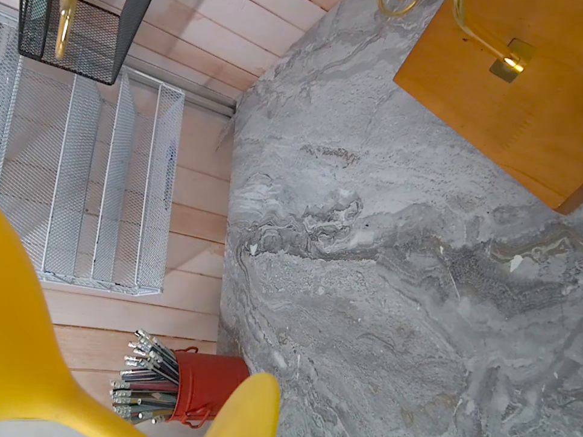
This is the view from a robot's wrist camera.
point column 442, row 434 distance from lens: 35.4 centimetres
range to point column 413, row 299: 40.7 centimetres
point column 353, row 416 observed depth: 42.9 centimetres
